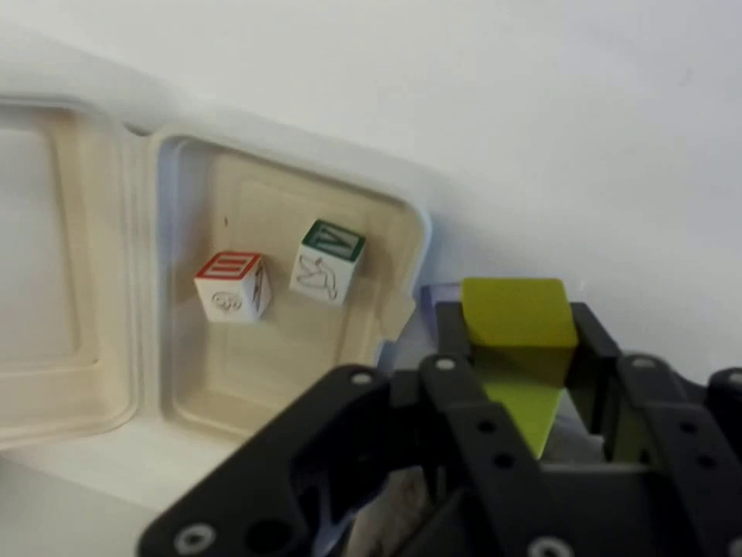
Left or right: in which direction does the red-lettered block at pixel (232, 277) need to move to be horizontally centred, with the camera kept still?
right

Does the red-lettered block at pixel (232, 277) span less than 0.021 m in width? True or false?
false

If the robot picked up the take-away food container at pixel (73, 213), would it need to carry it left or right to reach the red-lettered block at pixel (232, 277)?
right

